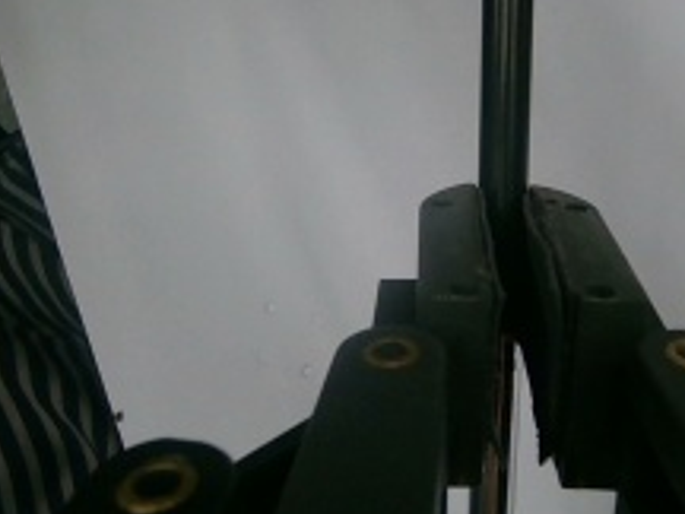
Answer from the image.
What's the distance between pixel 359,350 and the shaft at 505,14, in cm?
around 4.2 cm
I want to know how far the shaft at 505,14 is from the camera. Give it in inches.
around 3.0 in
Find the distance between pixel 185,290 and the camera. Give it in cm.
around 22.2 cm
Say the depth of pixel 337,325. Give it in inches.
around 8.1 in
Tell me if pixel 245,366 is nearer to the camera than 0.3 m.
yes
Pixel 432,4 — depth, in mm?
around 225 mm
